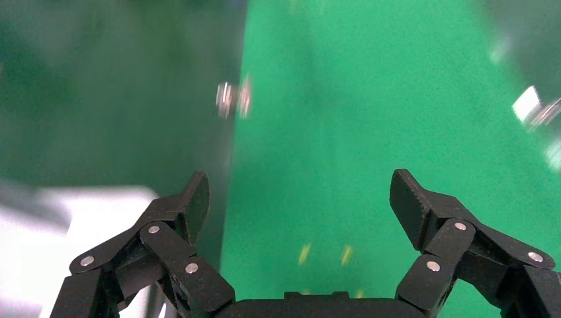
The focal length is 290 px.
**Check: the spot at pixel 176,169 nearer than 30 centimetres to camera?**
no

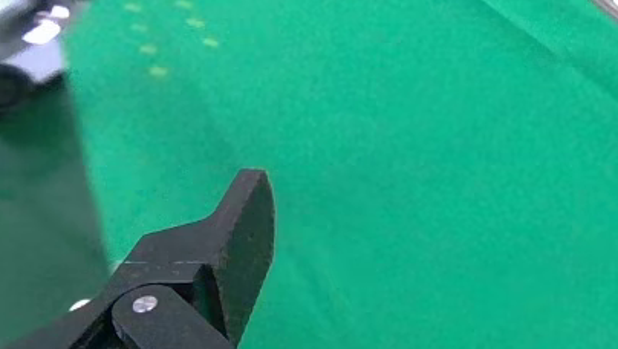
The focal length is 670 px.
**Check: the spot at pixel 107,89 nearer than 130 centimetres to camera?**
yes

